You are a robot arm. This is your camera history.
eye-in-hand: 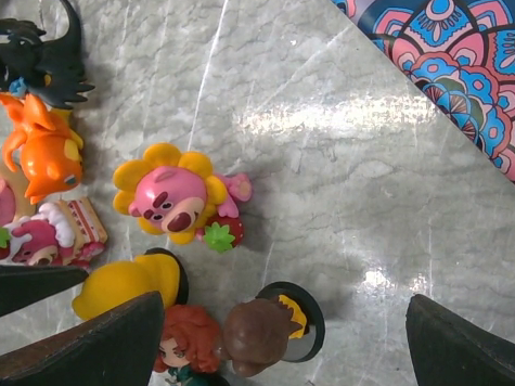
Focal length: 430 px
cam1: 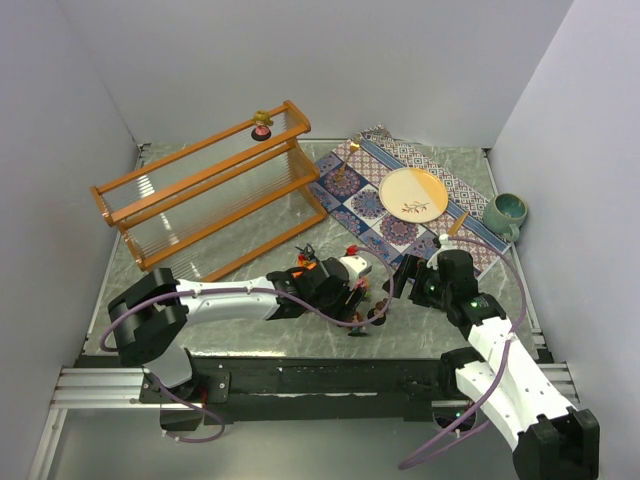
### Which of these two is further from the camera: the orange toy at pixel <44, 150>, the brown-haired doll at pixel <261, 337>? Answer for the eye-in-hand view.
the orange toy

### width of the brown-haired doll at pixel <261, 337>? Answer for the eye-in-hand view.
3.2 cm

